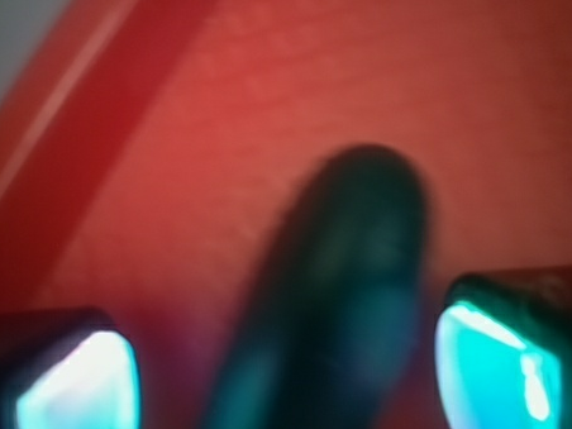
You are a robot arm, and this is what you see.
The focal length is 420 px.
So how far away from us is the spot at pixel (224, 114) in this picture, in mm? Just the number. 91
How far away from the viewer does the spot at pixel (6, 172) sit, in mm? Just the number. 90
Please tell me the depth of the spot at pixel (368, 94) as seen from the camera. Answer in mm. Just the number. 91
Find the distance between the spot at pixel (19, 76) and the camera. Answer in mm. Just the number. 93
